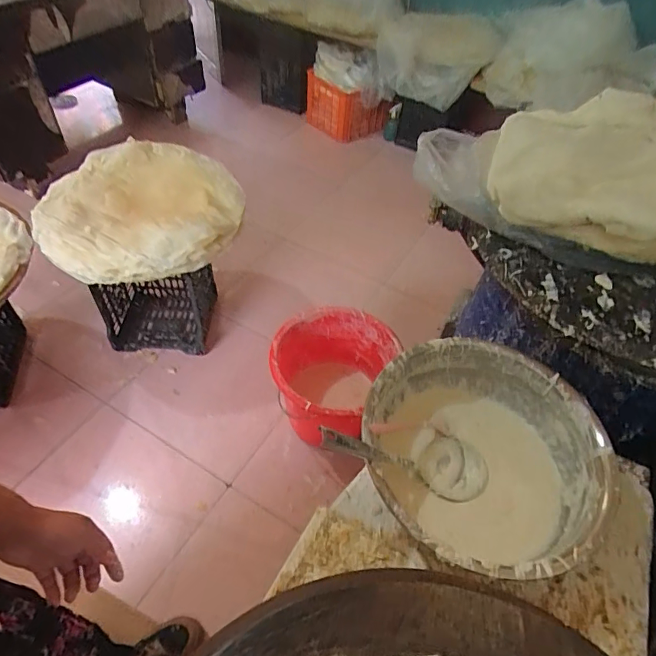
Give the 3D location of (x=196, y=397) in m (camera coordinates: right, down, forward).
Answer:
(-0.433, 0.228, 1.539)

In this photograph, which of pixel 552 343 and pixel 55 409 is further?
pixel 55 409

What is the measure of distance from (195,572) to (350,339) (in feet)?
2.509

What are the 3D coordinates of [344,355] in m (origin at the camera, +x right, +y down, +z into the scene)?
(0.053, 0.087, 1.482)

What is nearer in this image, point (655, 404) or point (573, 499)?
point (573, 499)

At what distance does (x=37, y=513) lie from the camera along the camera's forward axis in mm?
516

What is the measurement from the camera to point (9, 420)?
4.567ft

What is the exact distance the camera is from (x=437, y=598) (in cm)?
43.3

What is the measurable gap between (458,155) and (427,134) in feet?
0.272

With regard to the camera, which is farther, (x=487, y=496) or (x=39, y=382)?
(x=39, y=382)

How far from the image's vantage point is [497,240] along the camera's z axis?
0.892 meters

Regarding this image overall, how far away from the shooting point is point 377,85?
94.95 inches

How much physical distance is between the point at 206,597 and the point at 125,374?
75.0 cm

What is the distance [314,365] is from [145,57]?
1.795 metres

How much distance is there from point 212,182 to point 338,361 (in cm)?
66.8

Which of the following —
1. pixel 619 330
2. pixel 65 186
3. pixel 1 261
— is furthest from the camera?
pixel 65 186

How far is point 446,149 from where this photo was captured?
3.319 ft

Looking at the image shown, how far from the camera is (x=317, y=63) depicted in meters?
2.580

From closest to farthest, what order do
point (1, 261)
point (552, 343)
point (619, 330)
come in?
point (619, 330)
point (552, 343)
point (1, 261)

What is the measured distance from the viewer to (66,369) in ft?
5.016

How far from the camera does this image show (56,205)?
1.281m

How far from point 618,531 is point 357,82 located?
2.405m

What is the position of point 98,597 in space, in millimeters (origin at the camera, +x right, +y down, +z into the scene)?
(-561, 659, 1141)
